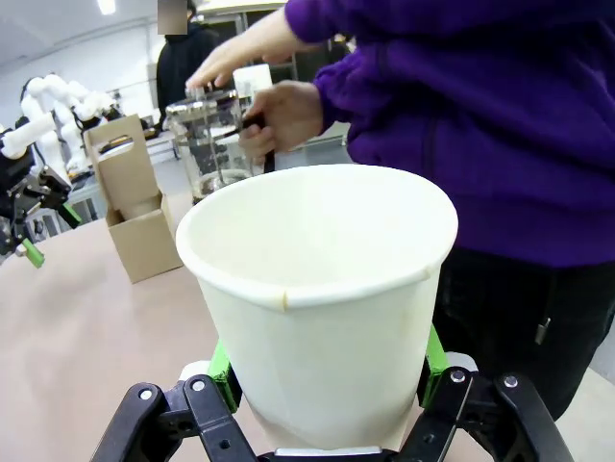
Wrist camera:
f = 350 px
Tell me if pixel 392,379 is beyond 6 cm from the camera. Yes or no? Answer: yes
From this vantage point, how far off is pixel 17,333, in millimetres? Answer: 370
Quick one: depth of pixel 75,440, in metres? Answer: 0.226
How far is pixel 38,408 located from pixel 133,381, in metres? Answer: 0.121
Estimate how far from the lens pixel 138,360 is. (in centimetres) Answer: 32.1
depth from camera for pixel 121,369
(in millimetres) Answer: 309
